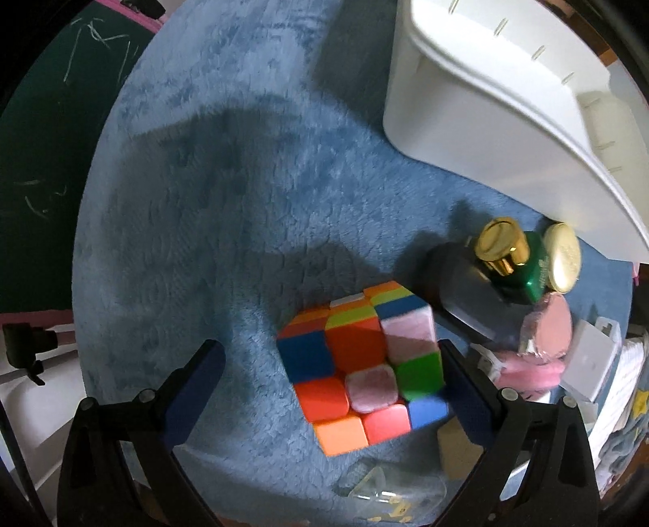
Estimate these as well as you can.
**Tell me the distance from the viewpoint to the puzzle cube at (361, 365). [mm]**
85

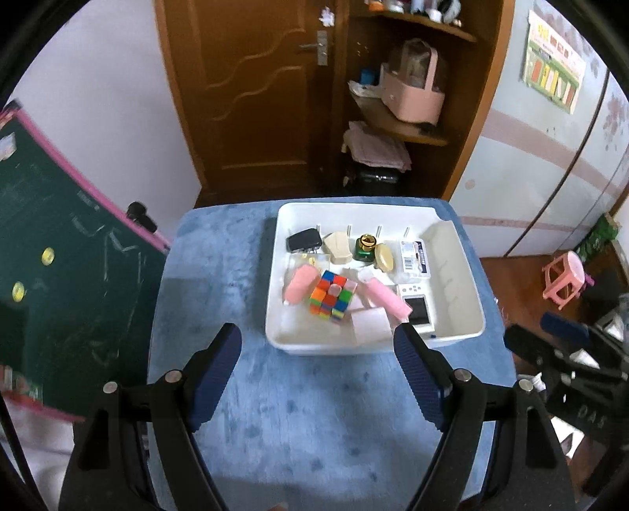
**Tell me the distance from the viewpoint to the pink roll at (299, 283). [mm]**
371

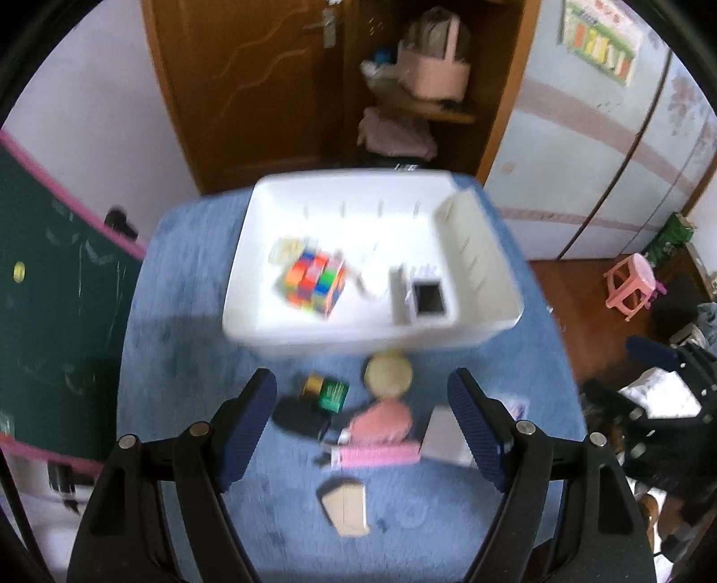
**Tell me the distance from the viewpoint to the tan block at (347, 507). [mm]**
214

